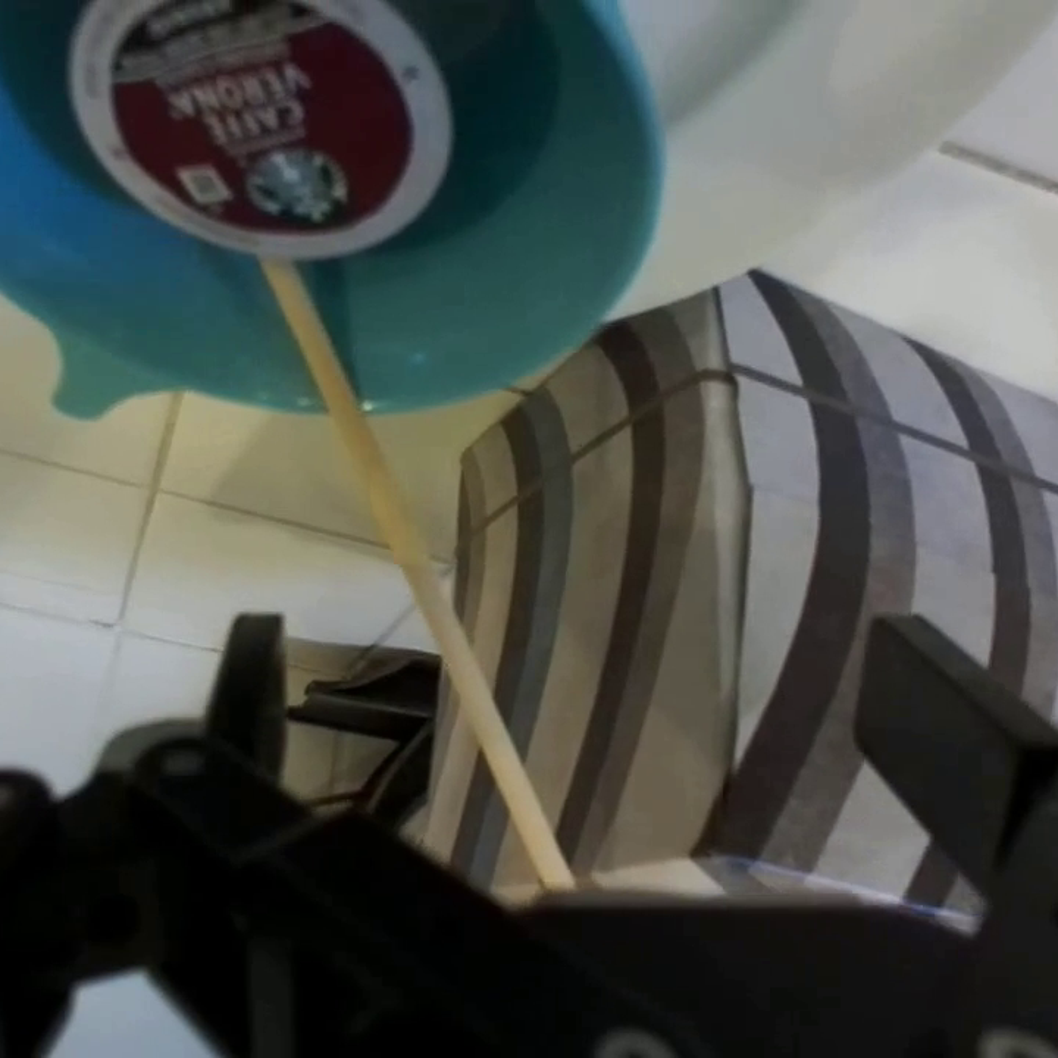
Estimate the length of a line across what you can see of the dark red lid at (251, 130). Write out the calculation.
Real span ≈ 5.0 cm
Opposite edges: (78, 130), (451, 130)
Apparent span = 451 - 78 = 373 px
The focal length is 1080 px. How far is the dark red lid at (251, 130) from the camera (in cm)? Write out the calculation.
Distance from the camera = focal length * real span / apparent span = 1080 * 5.0 / 373 = 14.5 cm
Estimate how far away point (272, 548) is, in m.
0.396
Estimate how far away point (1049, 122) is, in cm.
19.1
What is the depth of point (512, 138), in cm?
15.0
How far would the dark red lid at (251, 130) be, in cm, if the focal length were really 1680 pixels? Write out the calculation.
Distance from the camera = focal length * real span / apparent span = 1680 * 5.0 / 373 = 22.5 cm
